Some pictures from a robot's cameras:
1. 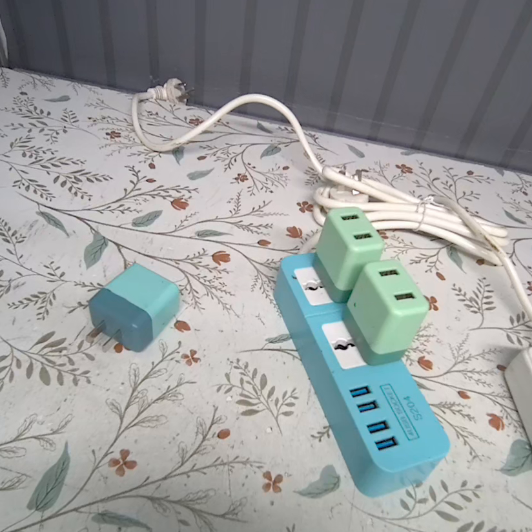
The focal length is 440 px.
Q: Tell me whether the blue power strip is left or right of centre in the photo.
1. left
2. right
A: 2
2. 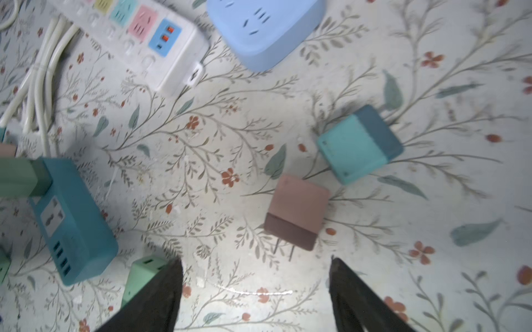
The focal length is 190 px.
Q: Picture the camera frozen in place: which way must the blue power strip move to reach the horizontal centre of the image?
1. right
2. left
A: 1
